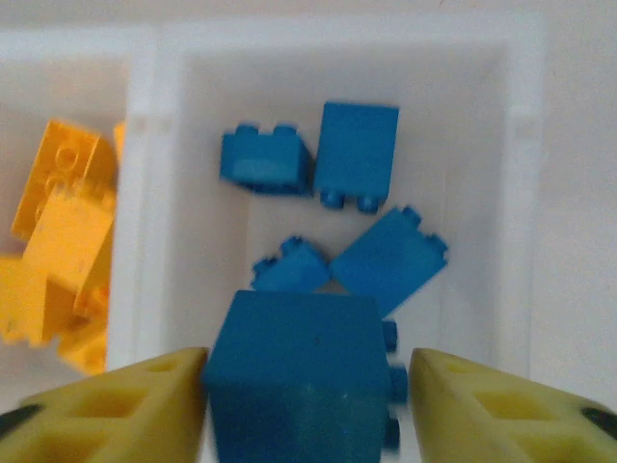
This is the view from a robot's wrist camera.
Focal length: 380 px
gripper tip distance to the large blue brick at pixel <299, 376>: 0.8 inches
